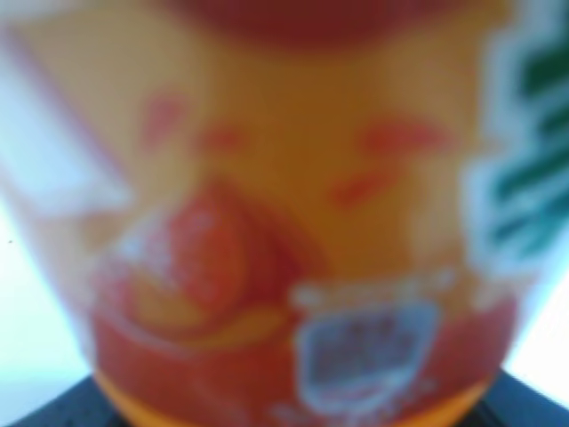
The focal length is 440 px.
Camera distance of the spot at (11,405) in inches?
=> ~5.6 inches
